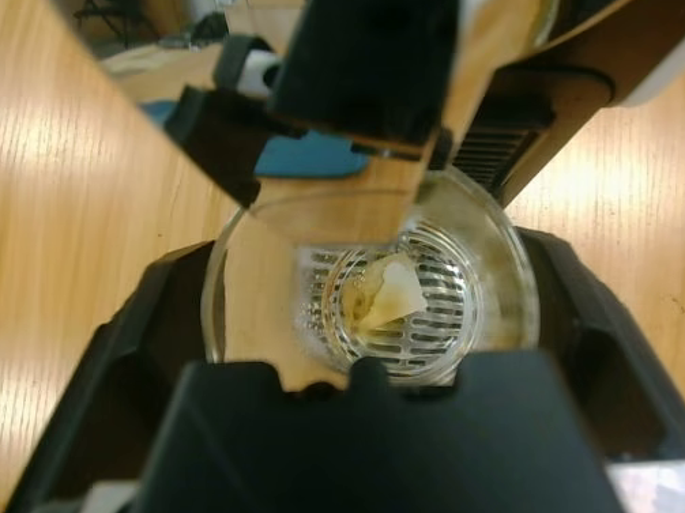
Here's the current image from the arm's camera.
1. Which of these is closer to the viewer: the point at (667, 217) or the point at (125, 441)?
The point at (125, 441).
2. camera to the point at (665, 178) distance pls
178 millimetres.
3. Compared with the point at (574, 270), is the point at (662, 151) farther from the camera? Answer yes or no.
Yes.
